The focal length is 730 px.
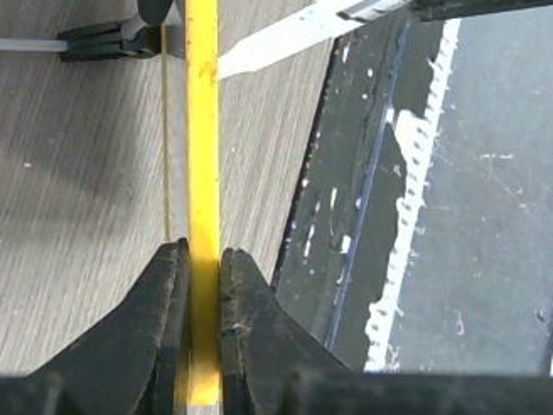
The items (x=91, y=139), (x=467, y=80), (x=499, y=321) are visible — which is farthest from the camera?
(x=499, y=321)

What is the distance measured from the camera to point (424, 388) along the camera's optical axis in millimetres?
35

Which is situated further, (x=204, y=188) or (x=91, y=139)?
(x=91, y=139)

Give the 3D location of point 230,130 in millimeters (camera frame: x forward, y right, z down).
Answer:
(397, -26, -42)

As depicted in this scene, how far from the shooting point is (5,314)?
1.002ft

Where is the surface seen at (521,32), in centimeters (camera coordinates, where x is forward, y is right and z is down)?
(64.7, 21.2, -15.2)

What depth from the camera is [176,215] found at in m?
0.373

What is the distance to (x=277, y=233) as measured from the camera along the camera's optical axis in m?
0.433

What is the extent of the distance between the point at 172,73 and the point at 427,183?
0.821 ft

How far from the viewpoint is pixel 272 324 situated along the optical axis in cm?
10.2

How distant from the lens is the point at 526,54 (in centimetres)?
65.7

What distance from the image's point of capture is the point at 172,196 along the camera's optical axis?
1.212 ft

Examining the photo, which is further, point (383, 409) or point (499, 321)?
point (499, 321)

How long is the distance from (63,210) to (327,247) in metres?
0.196

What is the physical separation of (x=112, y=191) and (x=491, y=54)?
0.385 meters

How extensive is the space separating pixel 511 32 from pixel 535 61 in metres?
0.056

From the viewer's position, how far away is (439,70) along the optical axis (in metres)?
0.549

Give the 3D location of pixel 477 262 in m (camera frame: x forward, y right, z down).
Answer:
(0.614, 0.163, 0.044)

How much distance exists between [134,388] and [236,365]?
14 mm

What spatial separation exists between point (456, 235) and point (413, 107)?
0.381ft

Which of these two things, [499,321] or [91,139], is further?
[499,321]

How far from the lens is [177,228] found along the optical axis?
0.374 meters

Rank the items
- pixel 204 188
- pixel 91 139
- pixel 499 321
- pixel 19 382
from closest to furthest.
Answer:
pixel 19 382, pixel 204 188, pixel 91 139, pixel 499 321
